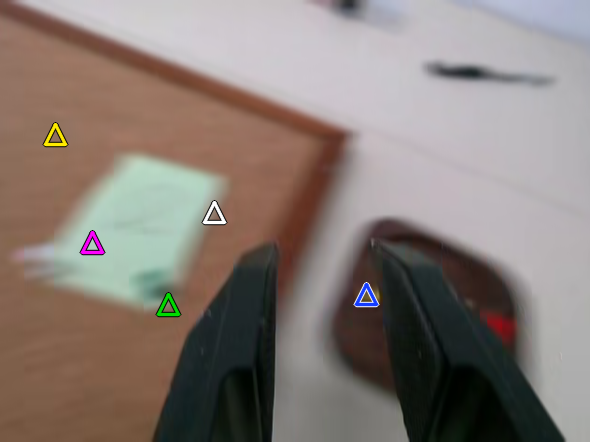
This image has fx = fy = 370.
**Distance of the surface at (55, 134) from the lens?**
7.2 inches

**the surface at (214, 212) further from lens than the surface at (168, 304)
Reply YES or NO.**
YES

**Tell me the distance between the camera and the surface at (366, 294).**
6.5 inches

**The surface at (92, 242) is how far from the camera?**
5.9 inches

